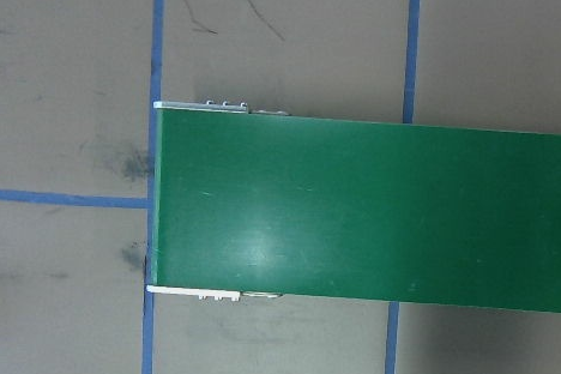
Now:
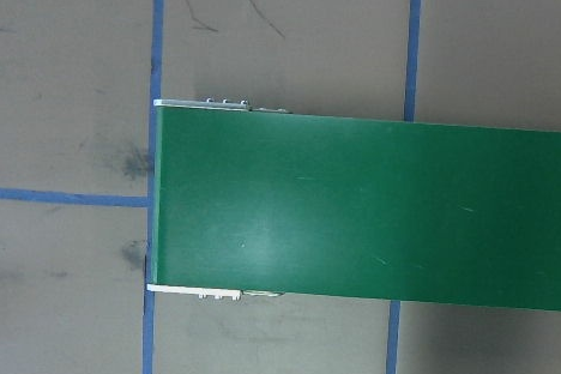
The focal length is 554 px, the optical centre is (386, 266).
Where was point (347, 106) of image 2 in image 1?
[346, 107]
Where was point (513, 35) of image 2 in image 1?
[511, 37]
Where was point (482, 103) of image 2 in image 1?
[480, 105]
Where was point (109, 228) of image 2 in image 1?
[109, 229]
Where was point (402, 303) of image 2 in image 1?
[400, 304]
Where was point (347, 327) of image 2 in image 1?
[346, 328]
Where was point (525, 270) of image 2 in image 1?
[523, 271]
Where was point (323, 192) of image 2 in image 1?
[322, 194]
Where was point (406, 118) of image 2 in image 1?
[405, 120]
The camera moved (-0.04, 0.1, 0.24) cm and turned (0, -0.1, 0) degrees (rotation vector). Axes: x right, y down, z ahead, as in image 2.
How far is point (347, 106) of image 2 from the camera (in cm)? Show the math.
Same point in image 1: (346, 107)
Lens distortion: small
With the camera's turn undone = (346, 107) rotated by (0, 0.1, 0) degrees = (347, 107)
Parallax in y = 107 − 106 = 1 px, too small to triangulate
Depth ≈ 52.7 cm
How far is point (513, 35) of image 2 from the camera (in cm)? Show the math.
Same point in image 1: (511, 37)
Lens distortion: small
With the camera's turn undone = (511, 37) rotated by (0, 0.1, 0) degrees = (512, 37)
Parallax in y = 37 − 35 = 2 px, too small to triangulate
Depth ≈ 51.9 cm
